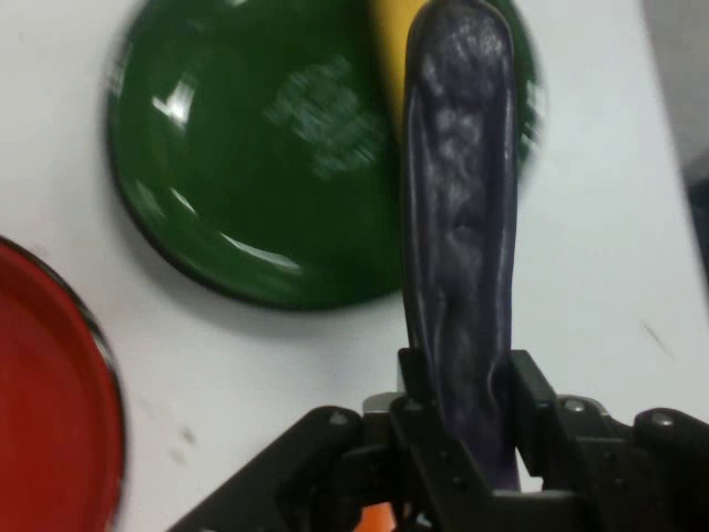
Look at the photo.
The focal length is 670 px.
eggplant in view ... yes
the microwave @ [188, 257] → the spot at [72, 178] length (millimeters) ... not in view
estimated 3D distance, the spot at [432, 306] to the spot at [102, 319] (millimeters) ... 232
